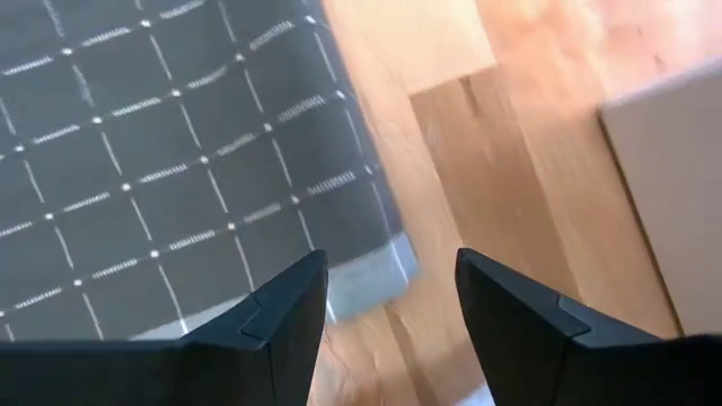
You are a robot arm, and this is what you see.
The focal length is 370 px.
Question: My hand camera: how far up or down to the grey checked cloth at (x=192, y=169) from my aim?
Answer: The grey checked cloth is 14 mm up.

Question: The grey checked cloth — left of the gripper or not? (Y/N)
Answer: Y.

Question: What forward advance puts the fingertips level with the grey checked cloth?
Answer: 57 mm along the approach axis.

